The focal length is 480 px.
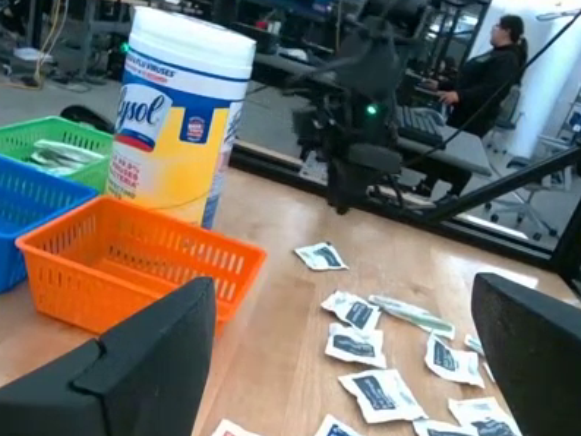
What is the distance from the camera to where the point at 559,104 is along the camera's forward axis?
12.425 feet

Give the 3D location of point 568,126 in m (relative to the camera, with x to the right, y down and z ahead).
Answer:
(2.265, -0.746, 3.785)

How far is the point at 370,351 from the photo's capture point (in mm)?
398

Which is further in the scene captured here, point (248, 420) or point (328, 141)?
point (328, 141)

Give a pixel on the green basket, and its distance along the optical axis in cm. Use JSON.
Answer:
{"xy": [46, 149], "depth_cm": 51.8}

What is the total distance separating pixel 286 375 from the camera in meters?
0.347

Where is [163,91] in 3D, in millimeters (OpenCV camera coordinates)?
(-100, -99, 371)

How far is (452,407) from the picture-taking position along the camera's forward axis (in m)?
0.363

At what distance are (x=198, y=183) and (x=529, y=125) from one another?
409.9cm

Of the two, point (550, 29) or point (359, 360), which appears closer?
point (359, 360)

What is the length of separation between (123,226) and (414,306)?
303 mm

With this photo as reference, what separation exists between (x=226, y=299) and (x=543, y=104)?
13.597ft

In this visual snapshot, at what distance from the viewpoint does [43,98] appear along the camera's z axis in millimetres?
3163

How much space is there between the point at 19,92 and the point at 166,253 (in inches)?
130.10

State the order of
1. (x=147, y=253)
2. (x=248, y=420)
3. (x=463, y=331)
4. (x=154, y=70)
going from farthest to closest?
(x=463, y=331)
(x=147, y=253)
(x=154, y=70)
(x=248, y=420)

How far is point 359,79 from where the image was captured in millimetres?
486

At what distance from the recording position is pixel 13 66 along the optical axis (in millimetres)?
3394

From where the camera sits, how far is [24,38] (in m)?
3.734
